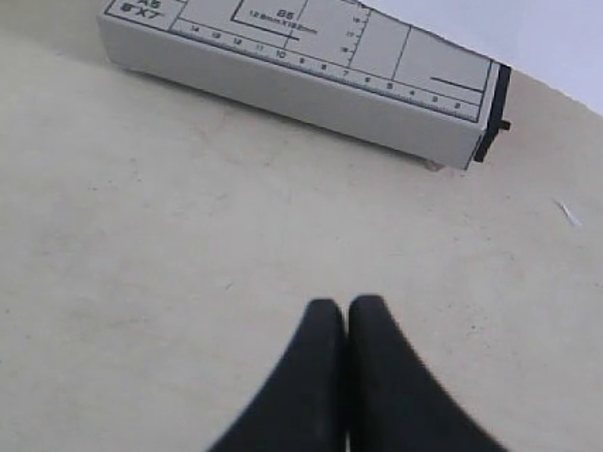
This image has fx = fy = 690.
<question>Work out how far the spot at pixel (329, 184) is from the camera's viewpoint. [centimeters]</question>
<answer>32.0 centimeters</answer>
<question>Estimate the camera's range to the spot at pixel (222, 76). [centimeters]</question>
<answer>32.1 centimeters</answer>
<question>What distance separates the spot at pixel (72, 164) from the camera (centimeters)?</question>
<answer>32.0 centimeters</answer>
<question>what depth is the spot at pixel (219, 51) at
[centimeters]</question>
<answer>30.7 centimeters</answer>
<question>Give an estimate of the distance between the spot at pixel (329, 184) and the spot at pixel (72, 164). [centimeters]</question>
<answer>11.6 centimeters</answer>
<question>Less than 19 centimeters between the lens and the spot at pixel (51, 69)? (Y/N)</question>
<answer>N</answer>
